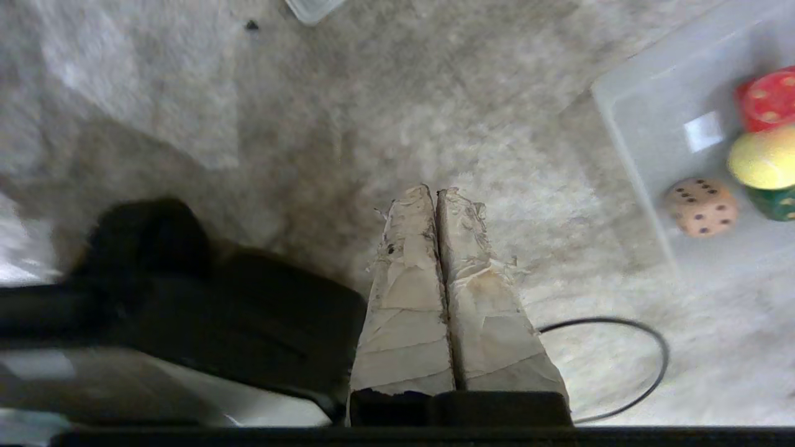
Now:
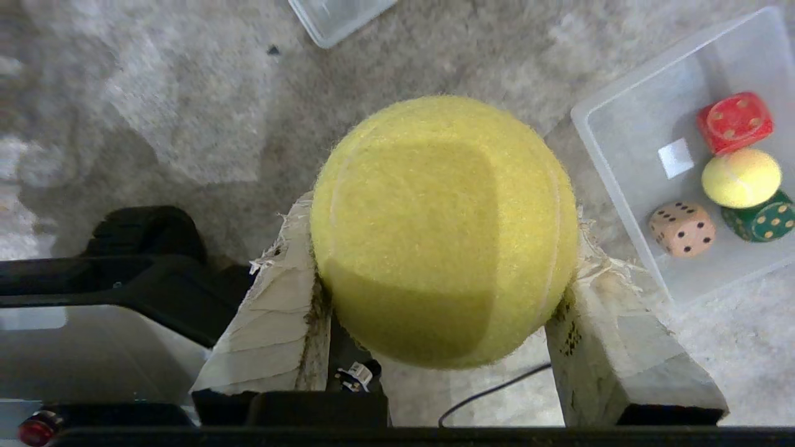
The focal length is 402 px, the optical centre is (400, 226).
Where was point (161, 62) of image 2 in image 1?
[125, 42]
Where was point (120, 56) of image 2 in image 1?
[77, 37]
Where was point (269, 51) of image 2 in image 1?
[247, 26]
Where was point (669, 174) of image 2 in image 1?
[694, 148]
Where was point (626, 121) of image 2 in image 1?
[652, 94]
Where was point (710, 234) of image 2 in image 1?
[730, 216]
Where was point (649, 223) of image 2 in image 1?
[666, 199]
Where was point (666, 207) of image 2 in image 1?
[686, 184]
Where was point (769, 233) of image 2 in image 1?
[791, 214]
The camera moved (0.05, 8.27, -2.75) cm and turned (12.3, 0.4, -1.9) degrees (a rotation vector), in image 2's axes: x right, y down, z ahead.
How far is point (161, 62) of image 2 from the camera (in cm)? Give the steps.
In image 1: (125, 42)
Lens distortion: small
With the camera's turn undone = (125, 42) rotated by (-12.3, -0.4, 1.9) degrees = (145, 130)
Disparity in y = 130 − 62 = 68 px
Pixels from centre = 130 − 226 = -96 px
Depth = (focal length × move down − pixels from centre × move ahead) / disparity = (402 × 8.27 − (-96) × (-2.75)) / 68 = (3324.54 − 264) / 68 = 3060.54 / 68 = 45.0 cm
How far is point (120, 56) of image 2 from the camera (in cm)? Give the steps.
In image 1: (77, 37)
Lens distortion: small
With the camera's turn undone = (77, 37) rotated by (-12.3, -0.4, 1.9) degrees = (101, 124)
Disparity in y = 124 − 56 = 68 px
Pixels from centre = 124 − 226 = -102 px
Depth = (focal length × move down − pixels from centre × move ahead) / disparity = (402 × 8.27 − (-102) × (-2.75)) / 68 = (3324.54 − 280.5) / 68 = 3044.04 / 68 = 44.8 cm
